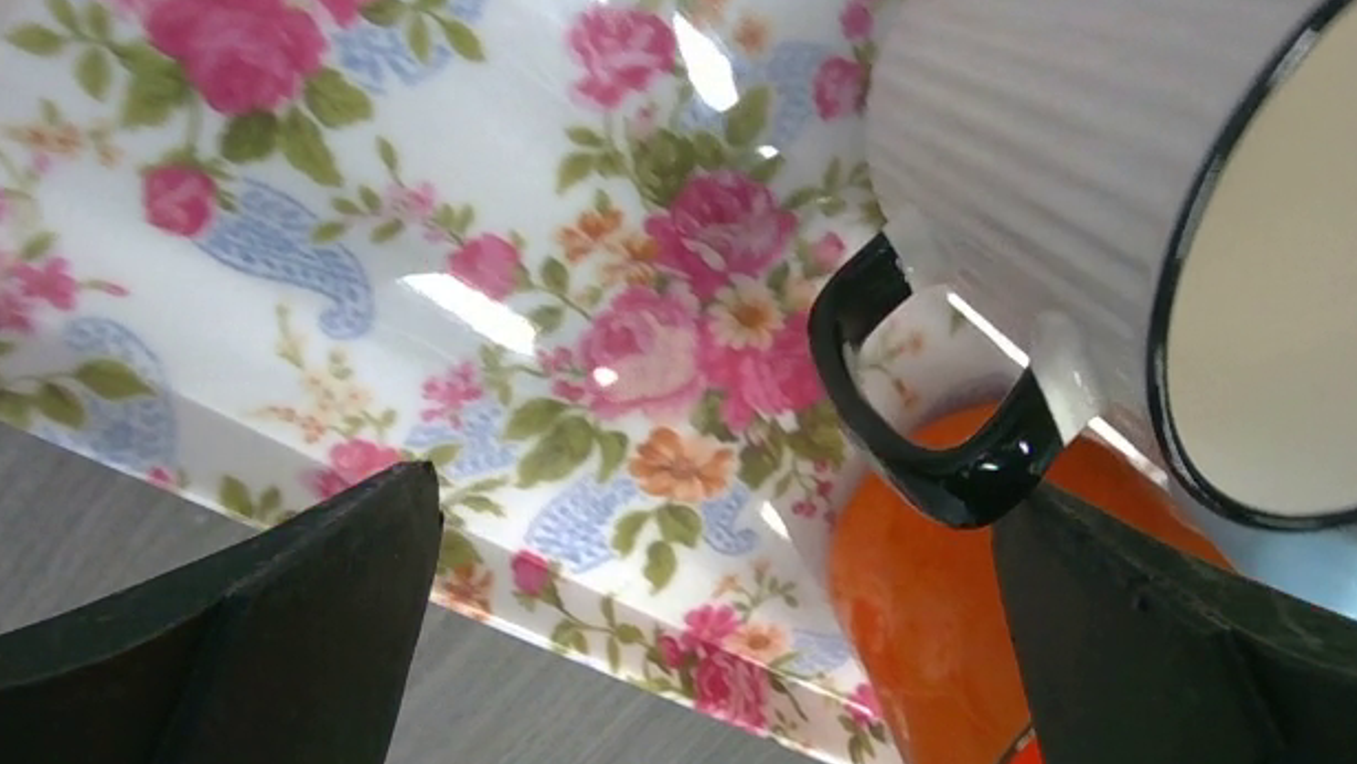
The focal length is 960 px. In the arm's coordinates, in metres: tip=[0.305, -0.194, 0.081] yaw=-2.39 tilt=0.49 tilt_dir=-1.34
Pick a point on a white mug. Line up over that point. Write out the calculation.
White mug: at (1269, 98)
Going straight down, the gripper lands at: (641, 332)
Error right in the image ≈ 0.054 m
Error up in the image ≈ 0.063 m
Image right, in the arm's axes = (cos(yaw), sin(yaw)) = (cos(-2.39), sin(-2.39)) = (-0.731, -0.683)
Image up, in the arm's axes = (-sin(yaw), cos(yaw)) = (0.683, -0.731)
Move = error right × image right + error up × image up = 0.054 × (-0.731, -0.683) + 0.063 × (0.683, -0.731) = (0.004, -0.083) m
New position = tip + move = (0.305, -0.194) + (0.004, -0.083) = (0.309, -0.277) m
Distance to move = √(0.004² + (-0.083)²) = 0.083 m
Lined up to begin with (within 0.02 m)? 0.083 ≥ 0.02, so no
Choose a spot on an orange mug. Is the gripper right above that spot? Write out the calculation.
Orange mug: at (912, 568)
Going straight down, the gripper lands at: (641, 332)
Error right in the image ≈ 0.050 m
Error up in the image ≈ -0.047 m
Image right, in the arm's axes = (cos(yaw), sin(yaw)) = (cos(-2.39), sin(-2.39)) = (-0.731, -0.683)
Image up, in the arm's axes = (-sin(yaw), cos(yaw)) = (0.683, -0.731)
Move = error right × image right + error up × image up = 0.050 × (-0.731, -0.683) + (-0.047) × (0.683, -0.731) = (-0.069, 0.000) m
New position = tip + move = (0.305, -0.194) + (-0.069, 0.000) = (0.236, -0.194) m
Distance to move = √((-0.069)² + 0.000²) = 0.069 m
Lined up (within 0.02 m)? 0.069 ≥ 0.02, so no
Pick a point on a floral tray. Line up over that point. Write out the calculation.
Floral tray: at (334, 164)
Going straight down, the gripper lands at: (641, 332)
Error right in the image ≈ -0.055 m
Error up in the image ≈ 0.039 m
Image right, in the arm's axes = (cos(yaw), sin(yaw)) = (cos(-2.39), sin(-2.39)) = (-0.731, -0.683)
Image up, in the arm's axes = (-sin(yaw), cos(yaw)) = (0.683, -0.731)
Move = error right × image right + error up × image up = -0.055 × (-0.731, -0.683) + 0.039 × (0.683, -0.731) = (0.067, 0.009) m
New position = tip + move = (0.305, -0.194) + (0.067, 0.009) = (0.372, -0.185) m
Distance to move = √(0.067² + 0.009²) = 0.068 m
Lined up to begin with (within 0.02 m)? 0.068 ≥ 0.02, so no
